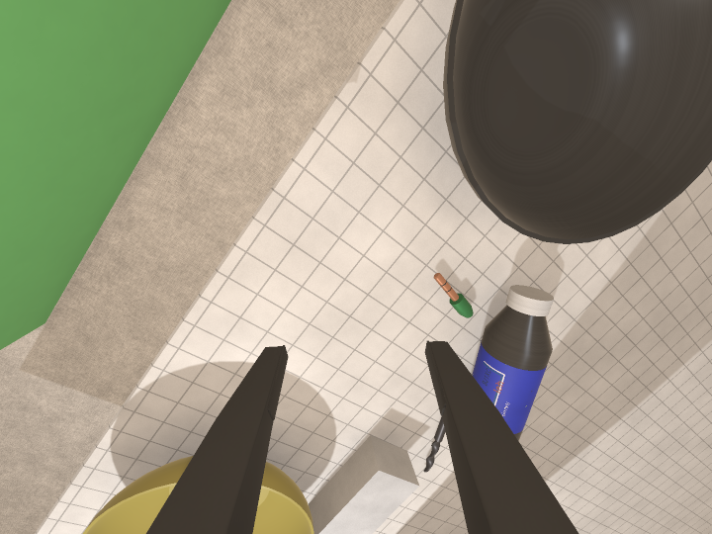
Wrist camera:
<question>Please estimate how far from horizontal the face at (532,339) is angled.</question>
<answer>29 degrees</answer>
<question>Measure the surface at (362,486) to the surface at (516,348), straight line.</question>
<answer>18.2 centimetres</answer>
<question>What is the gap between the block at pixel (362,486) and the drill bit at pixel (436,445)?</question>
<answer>2.3 centimetres</answer>
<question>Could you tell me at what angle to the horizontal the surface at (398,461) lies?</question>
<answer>90 degrees</answer>
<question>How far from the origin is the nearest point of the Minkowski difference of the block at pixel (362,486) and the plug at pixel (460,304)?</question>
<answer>15.2 centimetres</answer>
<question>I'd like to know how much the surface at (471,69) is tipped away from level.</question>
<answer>33 degrees</answer>
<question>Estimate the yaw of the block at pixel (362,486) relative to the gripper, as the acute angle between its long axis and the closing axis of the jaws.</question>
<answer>50 degrees</answer>
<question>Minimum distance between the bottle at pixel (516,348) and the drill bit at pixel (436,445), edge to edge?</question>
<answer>1.1 centimetres</answer>
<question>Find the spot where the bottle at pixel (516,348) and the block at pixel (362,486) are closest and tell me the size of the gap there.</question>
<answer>7.3 centimetres</answer>
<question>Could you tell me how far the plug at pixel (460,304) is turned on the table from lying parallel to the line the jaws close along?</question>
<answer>51 degrees</answer>
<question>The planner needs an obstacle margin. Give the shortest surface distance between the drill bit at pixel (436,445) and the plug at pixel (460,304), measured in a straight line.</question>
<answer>10.8 centimetres</answer>
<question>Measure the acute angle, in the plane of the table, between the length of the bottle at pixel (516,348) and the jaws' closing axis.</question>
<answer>83 degrees</answer>
